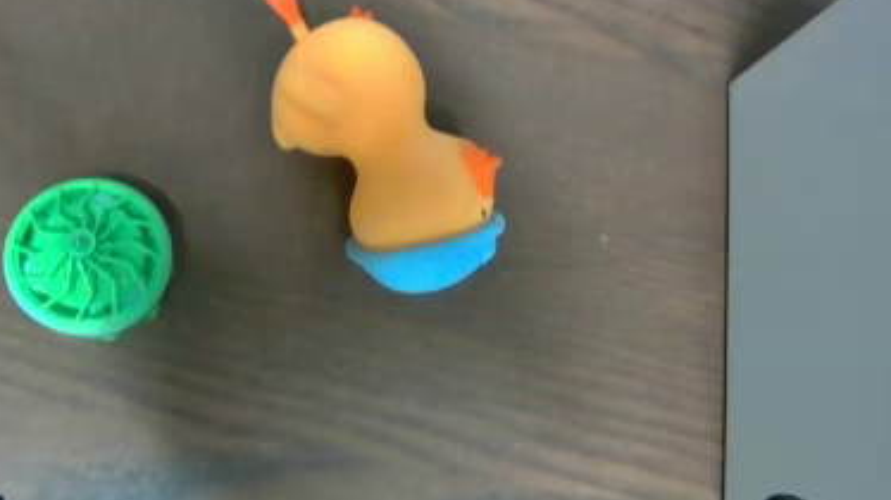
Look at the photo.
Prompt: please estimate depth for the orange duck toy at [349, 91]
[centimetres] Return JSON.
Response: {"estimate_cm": 25.0}

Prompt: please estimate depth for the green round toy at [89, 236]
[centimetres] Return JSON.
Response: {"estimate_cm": 24.4}

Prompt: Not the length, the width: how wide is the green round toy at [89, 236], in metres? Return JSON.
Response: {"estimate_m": 0.051}

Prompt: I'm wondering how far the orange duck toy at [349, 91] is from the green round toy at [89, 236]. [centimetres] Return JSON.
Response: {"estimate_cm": 9.5}

